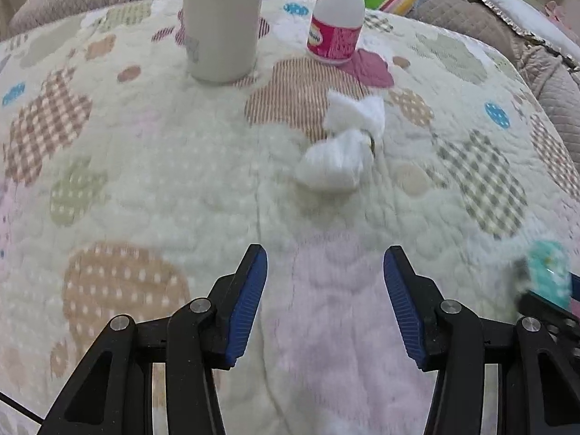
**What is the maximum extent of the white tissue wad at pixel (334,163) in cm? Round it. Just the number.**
5

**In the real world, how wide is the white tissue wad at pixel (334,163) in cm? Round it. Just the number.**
3

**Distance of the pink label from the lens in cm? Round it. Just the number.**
24

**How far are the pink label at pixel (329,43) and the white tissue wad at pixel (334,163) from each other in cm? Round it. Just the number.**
15

